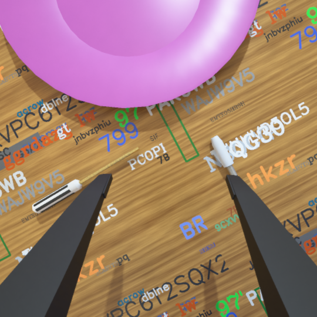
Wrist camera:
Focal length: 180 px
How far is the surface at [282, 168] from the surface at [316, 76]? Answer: 0.102 m.
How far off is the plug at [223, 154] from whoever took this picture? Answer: 0.172 m.
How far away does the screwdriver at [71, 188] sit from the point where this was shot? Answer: 0.182 m.
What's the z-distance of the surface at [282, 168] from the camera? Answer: 0.178 m.
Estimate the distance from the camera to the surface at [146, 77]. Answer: 0.176 m.
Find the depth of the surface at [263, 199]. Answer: 0.179 m.
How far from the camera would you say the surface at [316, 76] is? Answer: 0.175 m.
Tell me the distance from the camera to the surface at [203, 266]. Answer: 0.184 m.
